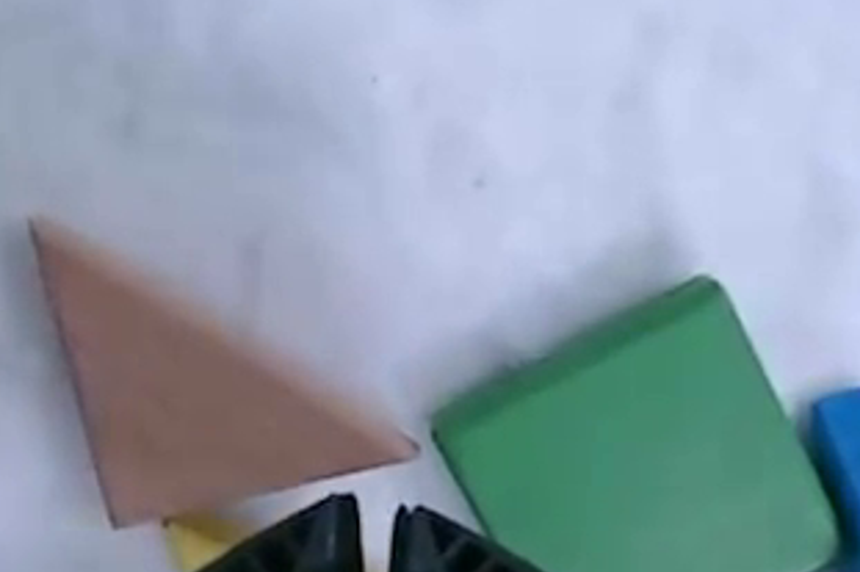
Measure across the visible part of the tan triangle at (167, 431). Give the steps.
True span ≈ 2.4 cm
Opposite edges: (114, 518), (229, 332)
Apparent span = sqrt((229 - 114)^2 + (518 - 332)^2) = 219 px
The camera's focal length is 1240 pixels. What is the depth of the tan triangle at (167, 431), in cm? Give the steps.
Distance from the camera = focal length * true span / apparent span = 1240 * 2.4 / 219 = 13.6 cm
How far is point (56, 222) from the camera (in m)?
0.14
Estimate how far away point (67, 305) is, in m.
0.13
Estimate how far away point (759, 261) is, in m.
0.14
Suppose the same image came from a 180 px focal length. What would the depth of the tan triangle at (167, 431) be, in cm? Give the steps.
Distance from the camera = focal length * true span / apparent span = 180 * 2.4 / 219 = 2.0 cm
